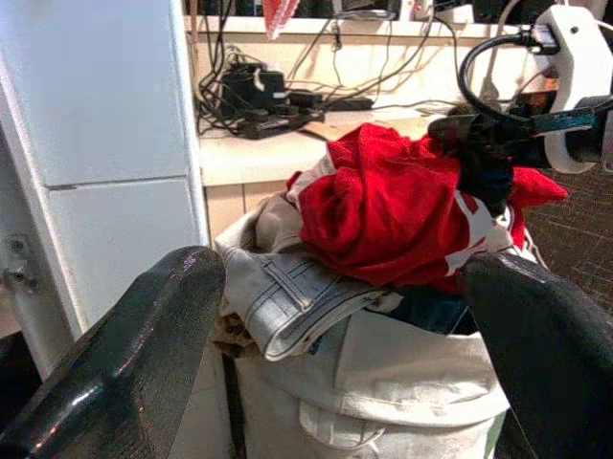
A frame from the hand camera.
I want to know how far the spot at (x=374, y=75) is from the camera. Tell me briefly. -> 1064 millimetres, roughly.
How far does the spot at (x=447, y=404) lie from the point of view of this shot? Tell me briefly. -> The camera is 367 millimetres from the spot at (x=447, y=404).
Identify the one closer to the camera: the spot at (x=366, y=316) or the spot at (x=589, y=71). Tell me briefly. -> The spot at (x=589, y=71) is closest.
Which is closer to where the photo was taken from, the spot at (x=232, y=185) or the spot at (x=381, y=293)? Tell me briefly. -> Should be the spot at (x=381, y=293).
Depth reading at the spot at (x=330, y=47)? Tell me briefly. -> 1002 millimetres, roughly.
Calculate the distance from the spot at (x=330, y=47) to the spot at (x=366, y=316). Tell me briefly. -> Roughly 861 millimetres in a straight line.
